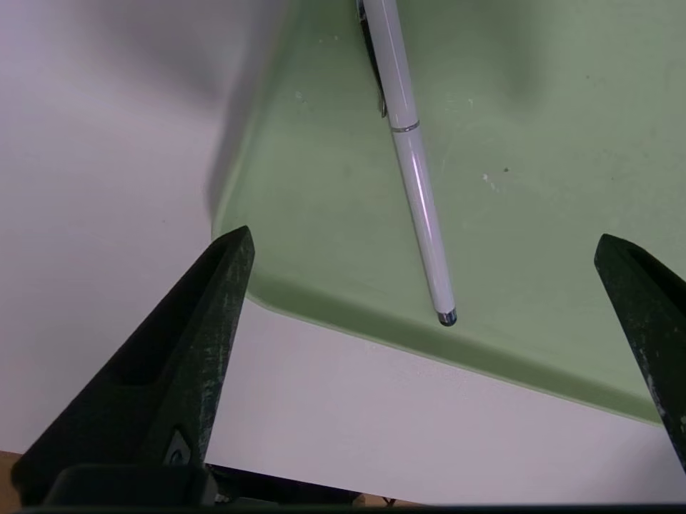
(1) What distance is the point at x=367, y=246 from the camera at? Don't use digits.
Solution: eighteen centimetres
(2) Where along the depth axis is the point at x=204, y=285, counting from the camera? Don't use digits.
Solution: ten centimetres
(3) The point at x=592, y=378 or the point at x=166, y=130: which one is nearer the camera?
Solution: the point at x=166, y=130
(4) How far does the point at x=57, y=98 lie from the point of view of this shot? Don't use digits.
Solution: fifteen centimetres
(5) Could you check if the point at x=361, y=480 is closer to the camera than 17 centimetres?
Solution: no
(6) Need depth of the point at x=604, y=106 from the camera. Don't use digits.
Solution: fifteen centimetres
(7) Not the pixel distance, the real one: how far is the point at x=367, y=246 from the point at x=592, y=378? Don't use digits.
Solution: fifteen centimetres
